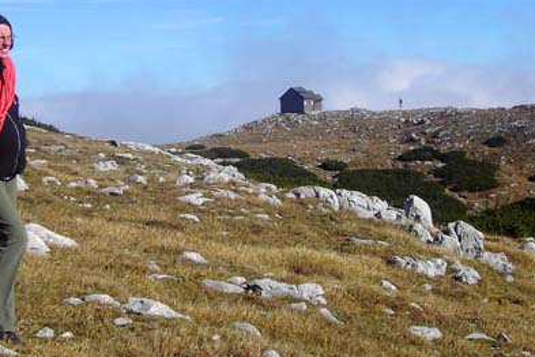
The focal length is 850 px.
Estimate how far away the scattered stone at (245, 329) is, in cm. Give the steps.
Edge pixels: (232, 323), (262, 336)
True span ≈ 36.4 cm
Span in the image = √((262 − 232)² + (336 − 323)²) = 33 px
Depth = focal length × true span / span in the image = 850 × 36.4 / 33 = 937.6 cm
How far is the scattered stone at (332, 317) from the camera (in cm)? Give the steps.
Edge pixels: (320, 307), (340, 325)
True span ≈ 35.2 cm
Span in the image = √((340 − 320)² + (325 − 307)²) = 27 px
Depth = focal length × true span / span in the image = 850 × 35.2 / 27 = 1108.1 cm
